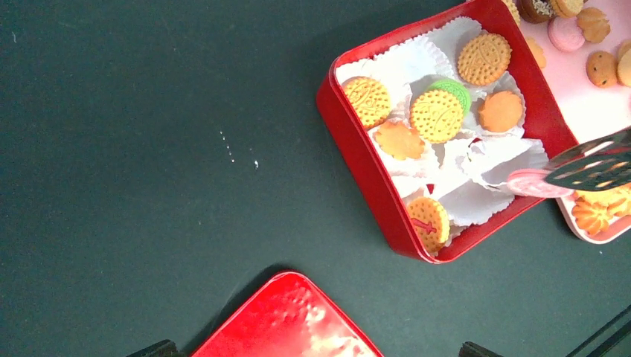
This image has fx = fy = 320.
The flat pink cookie at column 533, row 183 is at a depth of two hundred fifty-one millimetres.
Of the point at column 558, row 248 and the red box at column 357, row 160, the camera is farther from the point at column 558, row 248.
The estimated depth of the point at column 199, row 68 from the camera is two hundred eighty-four millimetres.
The point at column 571, row 166 sits two hundred twenty-five millimetres from the camera.
From the lens, the point at column 338, row 176 is about two hundred ninety-eight millimetres away.
